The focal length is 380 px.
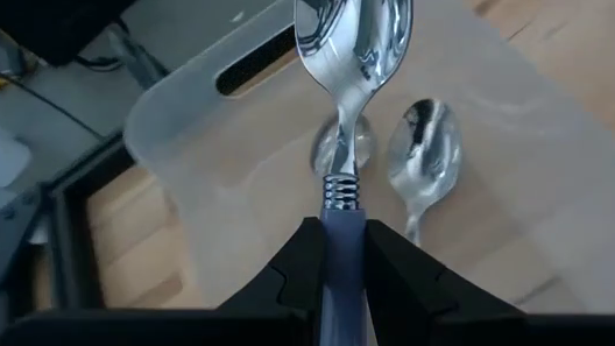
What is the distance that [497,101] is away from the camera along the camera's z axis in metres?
0.19

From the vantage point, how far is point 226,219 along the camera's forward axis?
22.2 cm

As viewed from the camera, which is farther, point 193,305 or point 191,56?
point 191,56

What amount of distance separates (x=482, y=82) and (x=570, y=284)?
10.6 cm

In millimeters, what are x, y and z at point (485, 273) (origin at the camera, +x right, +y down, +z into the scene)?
(77, 44, 161)

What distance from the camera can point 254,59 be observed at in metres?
0.25

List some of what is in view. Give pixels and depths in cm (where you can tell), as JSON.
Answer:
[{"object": "clear bin", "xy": [233, 138]}, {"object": "silver spoon", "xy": [351, 33], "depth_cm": 11.0}]

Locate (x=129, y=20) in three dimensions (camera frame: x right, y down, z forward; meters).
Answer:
(-0.872, -0.749, 1.867)

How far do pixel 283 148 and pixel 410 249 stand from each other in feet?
0.50

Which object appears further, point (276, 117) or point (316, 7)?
point (276, 117)

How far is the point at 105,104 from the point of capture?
1667mm

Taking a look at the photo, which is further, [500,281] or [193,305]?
[193,305]

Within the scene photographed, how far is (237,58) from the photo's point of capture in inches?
9.93

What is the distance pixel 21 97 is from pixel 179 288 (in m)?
2.27

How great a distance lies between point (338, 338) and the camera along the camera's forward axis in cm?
9.7

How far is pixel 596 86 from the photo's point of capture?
175 mm

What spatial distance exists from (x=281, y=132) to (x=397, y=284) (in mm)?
169

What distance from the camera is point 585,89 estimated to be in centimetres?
17.6
